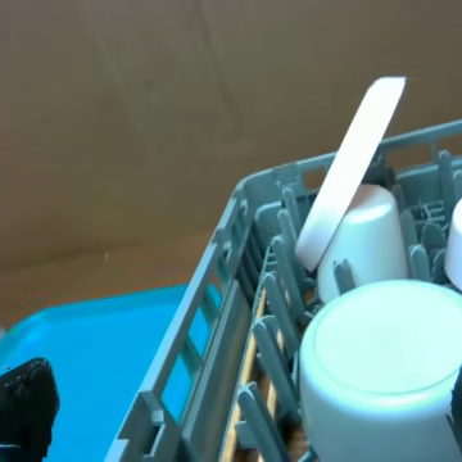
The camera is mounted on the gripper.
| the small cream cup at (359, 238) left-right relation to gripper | right |
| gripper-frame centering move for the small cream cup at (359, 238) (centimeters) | right 7.4, down 5.6 |
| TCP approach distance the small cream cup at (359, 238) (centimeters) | 19.3 |
